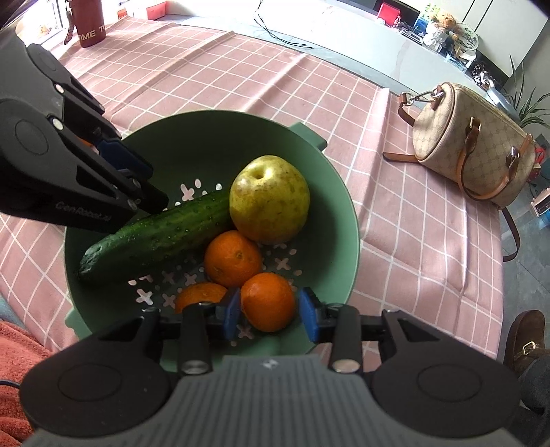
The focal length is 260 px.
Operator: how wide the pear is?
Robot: About 5.8 cm.
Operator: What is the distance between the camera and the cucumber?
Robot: About 16.1 cm.
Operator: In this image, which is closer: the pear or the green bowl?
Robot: The pear.
